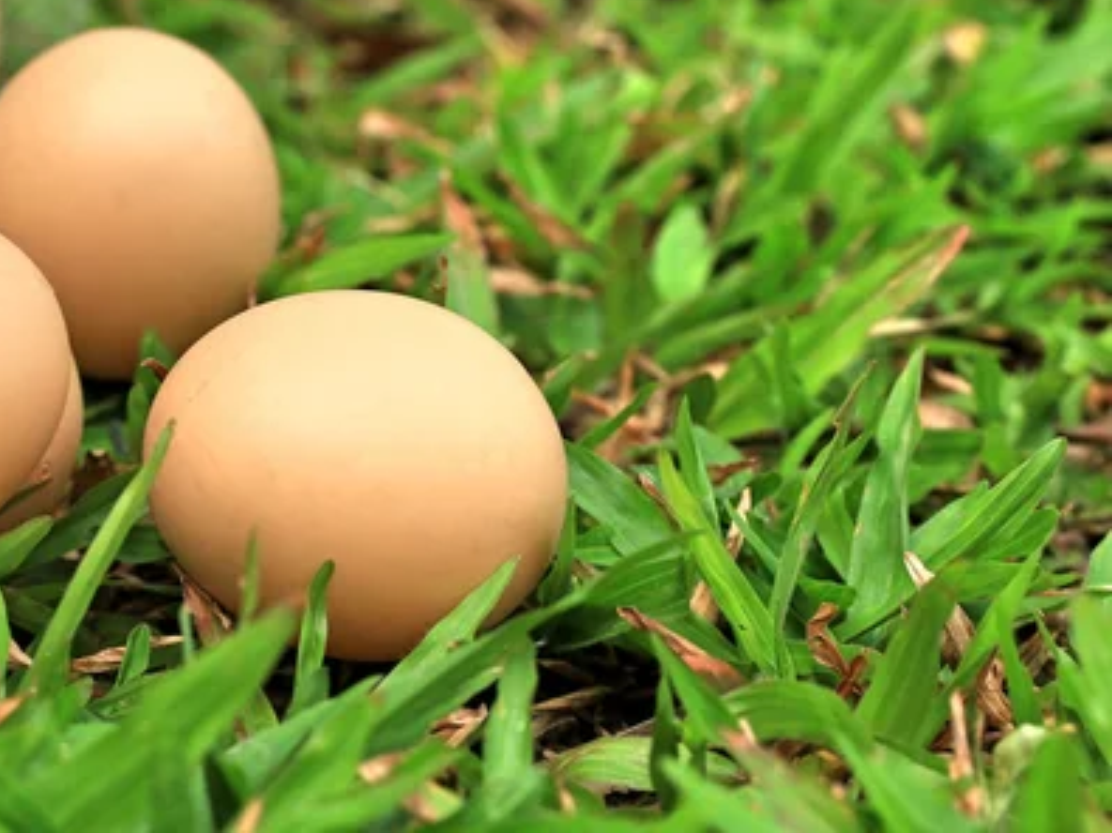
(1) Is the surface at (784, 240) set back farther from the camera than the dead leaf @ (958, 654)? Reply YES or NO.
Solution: YES
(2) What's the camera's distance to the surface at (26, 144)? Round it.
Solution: Somewhere near 18 inches.
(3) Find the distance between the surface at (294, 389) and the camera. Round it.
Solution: I'd say 15 inches.
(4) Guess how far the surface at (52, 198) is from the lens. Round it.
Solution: 17 inches, roughly.
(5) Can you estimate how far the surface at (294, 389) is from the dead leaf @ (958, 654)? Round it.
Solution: Approximately 4 inches.
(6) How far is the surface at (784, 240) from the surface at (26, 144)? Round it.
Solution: The distance is about 5 inches.
